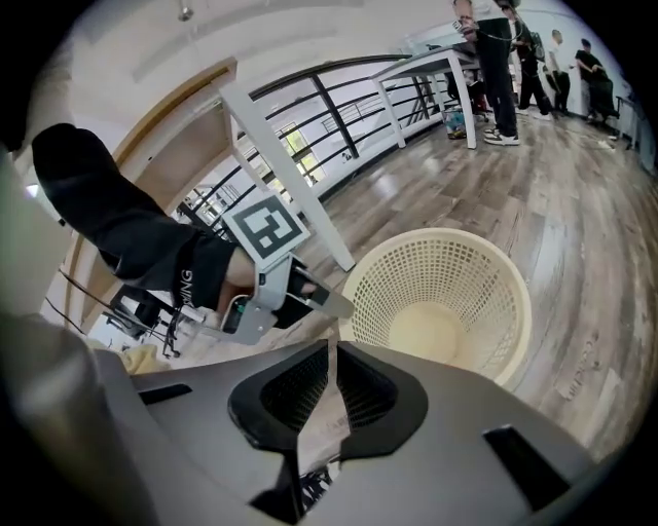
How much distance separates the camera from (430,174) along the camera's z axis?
2.531ft

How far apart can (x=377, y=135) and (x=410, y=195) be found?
1173mm

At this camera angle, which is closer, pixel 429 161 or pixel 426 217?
pixel 426 217

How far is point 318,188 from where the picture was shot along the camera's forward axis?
1216mm

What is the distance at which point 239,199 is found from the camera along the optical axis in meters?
0.994

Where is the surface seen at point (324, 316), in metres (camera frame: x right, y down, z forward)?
(-0.024, 0.189, 0.543)

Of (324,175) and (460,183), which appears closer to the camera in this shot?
(460,183)

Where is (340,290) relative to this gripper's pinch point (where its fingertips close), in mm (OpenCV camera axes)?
(44, 46, 484)

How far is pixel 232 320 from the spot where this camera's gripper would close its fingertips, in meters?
0.103

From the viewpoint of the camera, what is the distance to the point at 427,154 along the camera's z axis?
95.2cm

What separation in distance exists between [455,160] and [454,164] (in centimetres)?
7.5

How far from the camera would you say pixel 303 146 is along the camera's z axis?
3.621ft

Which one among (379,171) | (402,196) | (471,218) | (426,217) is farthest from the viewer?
(379,171)

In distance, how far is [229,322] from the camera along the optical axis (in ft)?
0.458

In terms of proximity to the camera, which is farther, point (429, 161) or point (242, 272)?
point (429, 161)

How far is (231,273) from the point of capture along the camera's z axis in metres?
0.144

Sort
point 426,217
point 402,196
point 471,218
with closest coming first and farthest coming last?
point 471,218, point 426,217, point 402,196

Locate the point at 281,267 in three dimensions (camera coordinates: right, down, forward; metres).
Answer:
(-0.048, 0.003, 0.145)

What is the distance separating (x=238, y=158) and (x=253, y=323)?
1.038 meters

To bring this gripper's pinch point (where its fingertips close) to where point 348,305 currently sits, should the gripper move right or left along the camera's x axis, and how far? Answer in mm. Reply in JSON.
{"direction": "right", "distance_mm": 31}

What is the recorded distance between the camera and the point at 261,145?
294 millimetres

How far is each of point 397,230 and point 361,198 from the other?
1.414 ft

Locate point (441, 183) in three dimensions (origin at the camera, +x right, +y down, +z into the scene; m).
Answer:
(0.594, -0.438, 0.677)

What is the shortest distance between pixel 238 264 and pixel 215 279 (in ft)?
0.096

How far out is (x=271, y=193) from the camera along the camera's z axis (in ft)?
0.489

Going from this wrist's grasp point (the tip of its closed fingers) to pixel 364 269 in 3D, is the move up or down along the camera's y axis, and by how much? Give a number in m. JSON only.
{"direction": "up", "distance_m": 0.044}

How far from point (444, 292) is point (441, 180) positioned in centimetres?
76.7
